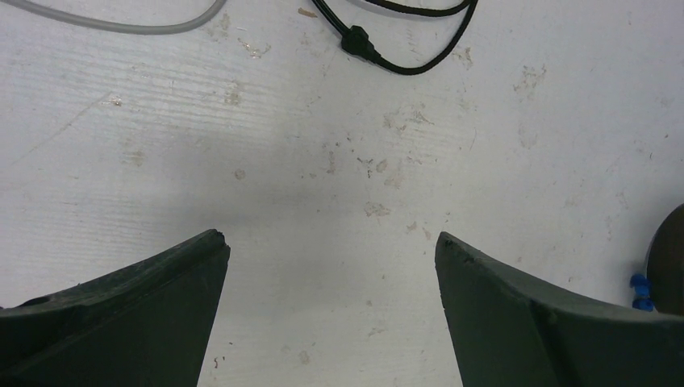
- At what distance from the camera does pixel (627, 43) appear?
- Around 12.6 inches.
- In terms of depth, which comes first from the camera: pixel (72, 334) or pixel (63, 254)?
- Pixel (72, 334).
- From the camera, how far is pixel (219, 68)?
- Around 8.2 inches.
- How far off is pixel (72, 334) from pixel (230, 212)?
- Around 6.4 inches.
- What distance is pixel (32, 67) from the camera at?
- Around 7.0 inches.
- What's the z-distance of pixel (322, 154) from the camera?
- Around 9.4 inches.
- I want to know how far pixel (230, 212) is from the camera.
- Around 8.8 inches.
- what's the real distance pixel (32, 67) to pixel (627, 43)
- Around 18.0 inches.
